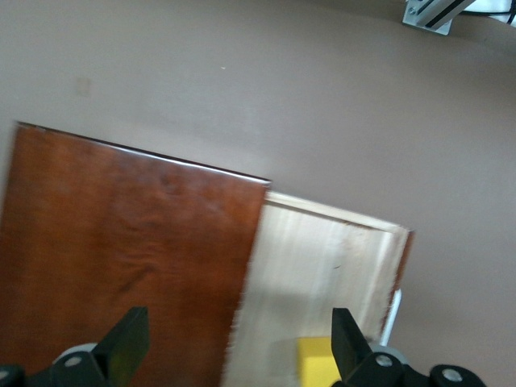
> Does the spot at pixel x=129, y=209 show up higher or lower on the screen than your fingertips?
higher
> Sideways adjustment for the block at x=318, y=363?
right 8.4 centimetres
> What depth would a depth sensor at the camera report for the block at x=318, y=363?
39.7 centimetres
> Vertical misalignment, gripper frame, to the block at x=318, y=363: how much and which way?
down 17.0 centimetres
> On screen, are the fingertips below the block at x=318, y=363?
no
